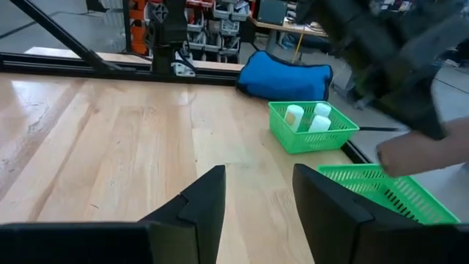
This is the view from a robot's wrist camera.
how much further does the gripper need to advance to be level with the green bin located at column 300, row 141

29.9 centimeters

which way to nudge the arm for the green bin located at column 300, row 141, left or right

right

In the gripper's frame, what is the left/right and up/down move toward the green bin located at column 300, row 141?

right by 10.6 centimeters, down by 11.0 centimeters

